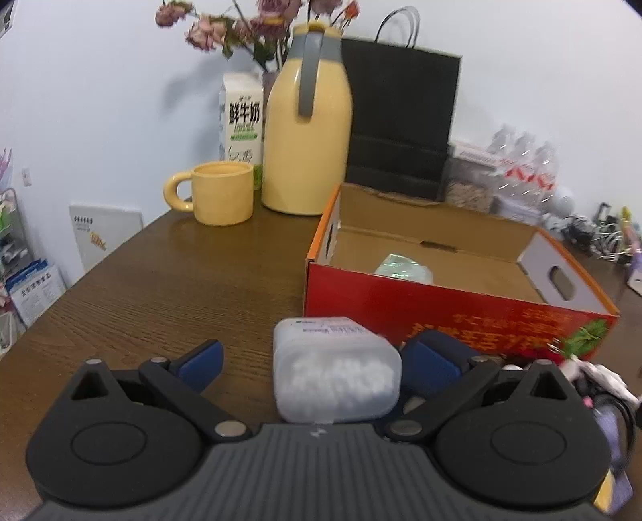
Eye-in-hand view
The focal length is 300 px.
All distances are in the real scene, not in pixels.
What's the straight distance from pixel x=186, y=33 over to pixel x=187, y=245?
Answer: ~369 millimetres
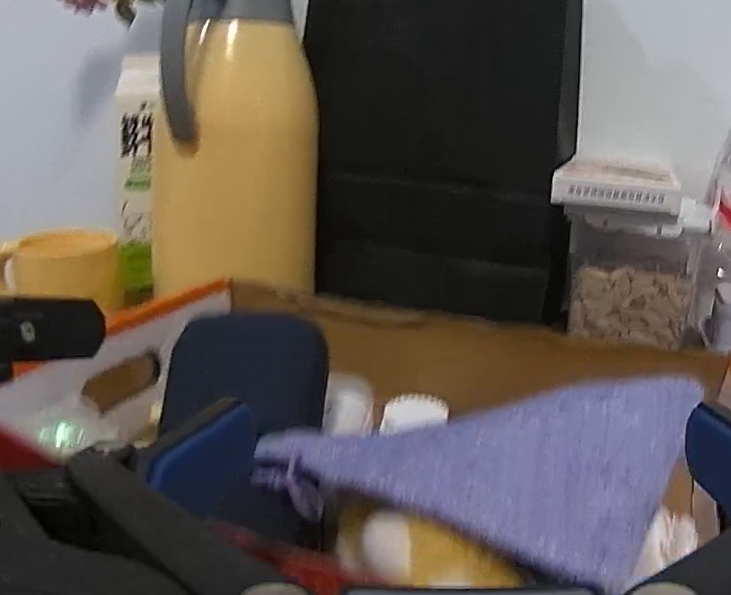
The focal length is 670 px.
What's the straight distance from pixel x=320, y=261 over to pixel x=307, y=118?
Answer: ~154 millimetres
